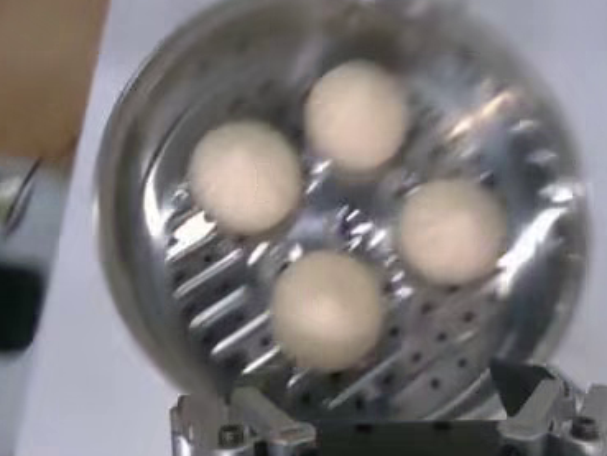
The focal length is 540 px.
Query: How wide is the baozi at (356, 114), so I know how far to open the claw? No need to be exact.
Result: 7 centimeters
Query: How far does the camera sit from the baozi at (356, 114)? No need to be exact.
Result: 37 centimeters
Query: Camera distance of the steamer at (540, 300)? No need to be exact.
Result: 35 centimeters
